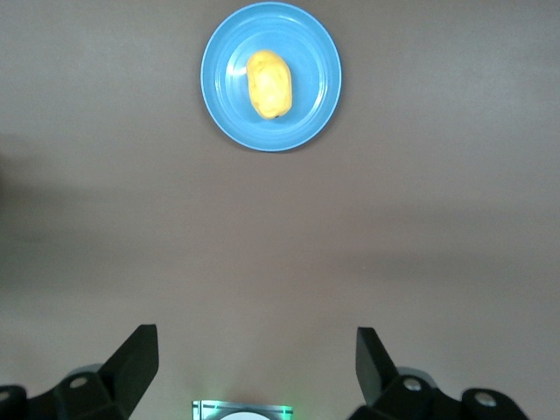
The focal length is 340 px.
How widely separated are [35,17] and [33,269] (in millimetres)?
401

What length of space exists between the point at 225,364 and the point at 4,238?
43.9cm

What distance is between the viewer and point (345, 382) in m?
0.616

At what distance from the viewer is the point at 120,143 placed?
0.529 m

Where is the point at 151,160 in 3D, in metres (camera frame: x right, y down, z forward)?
(-0.206, -0.080, 0.534)

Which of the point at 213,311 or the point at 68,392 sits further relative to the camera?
the point at 213,311

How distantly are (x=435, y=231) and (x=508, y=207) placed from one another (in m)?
0.119

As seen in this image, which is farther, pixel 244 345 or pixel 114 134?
pixel 244 345

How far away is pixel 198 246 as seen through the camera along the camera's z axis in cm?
56.4

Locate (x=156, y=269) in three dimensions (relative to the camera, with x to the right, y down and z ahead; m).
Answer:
(-0.215, 0.099, 0.577)

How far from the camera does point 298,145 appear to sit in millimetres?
509

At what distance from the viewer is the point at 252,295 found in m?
0.581

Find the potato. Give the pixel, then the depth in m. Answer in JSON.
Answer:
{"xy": [269, 84], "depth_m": 0.451}

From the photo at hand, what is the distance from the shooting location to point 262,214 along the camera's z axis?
547mm

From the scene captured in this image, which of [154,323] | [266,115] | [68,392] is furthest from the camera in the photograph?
[154,323]

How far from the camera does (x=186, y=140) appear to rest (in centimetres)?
52.5

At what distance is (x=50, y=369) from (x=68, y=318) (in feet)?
0.396

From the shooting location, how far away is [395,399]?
98 mm
